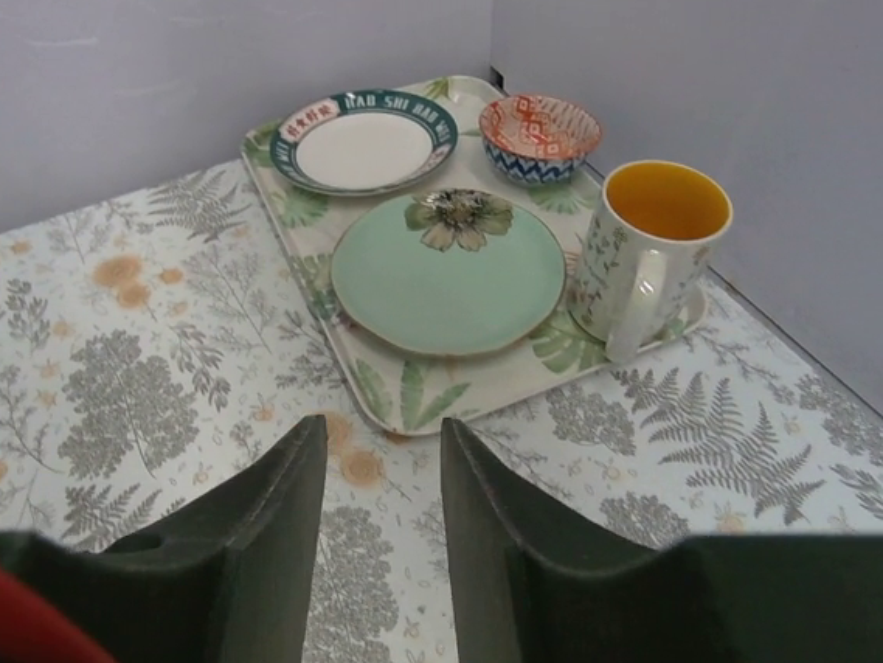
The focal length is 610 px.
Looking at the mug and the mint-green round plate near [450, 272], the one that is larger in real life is the mint-green round plate.
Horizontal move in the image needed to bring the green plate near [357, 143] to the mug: right.
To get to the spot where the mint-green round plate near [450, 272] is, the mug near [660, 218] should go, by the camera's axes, 0.151 m left, 0.031 m down and 0.077 m forward.
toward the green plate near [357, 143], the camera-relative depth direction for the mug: farther
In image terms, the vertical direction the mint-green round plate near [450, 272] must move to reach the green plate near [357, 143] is up.
